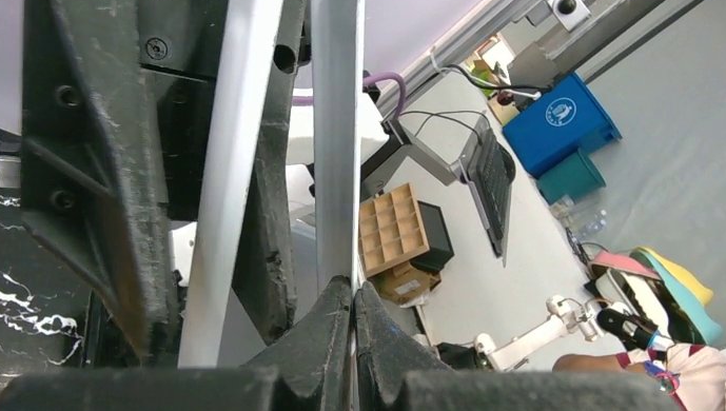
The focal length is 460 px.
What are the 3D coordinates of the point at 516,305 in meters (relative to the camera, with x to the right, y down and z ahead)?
(0.761, 0.493, 2.239)

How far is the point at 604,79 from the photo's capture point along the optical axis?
2624 mm

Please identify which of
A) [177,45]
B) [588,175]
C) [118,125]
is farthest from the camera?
[588,175]

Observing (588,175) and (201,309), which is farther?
(588,175)

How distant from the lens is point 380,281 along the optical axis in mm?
2487

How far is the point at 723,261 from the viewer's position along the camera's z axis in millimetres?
1995

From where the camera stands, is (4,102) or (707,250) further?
(707,250)

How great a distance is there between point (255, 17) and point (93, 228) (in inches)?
2.90

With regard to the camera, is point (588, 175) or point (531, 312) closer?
point (531, 312)

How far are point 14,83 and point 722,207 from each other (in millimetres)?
2565

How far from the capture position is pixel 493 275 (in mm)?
2368

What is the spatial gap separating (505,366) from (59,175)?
1.057 meters

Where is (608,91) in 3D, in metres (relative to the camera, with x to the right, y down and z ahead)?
(1.378, -0.641, 2.581)

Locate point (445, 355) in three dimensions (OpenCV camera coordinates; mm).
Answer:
(187, 342, 1024)

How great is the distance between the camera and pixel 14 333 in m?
0.489

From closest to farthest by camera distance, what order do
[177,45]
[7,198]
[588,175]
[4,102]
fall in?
[177,45]
[7,198]
[4,102]
[588,175]

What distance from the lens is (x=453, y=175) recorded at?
2.970 feet

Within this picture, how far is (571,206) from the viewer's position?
7.777ft

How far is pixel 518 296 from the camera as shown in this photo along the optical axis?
2248 millimetres

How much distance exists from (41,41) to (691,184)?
8.644 feet

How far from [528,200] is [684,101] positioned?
91.3 centimetres

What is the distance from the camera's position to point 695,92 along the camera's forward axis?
2.298 meters

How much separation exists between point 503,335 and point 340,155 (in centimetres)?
230.6
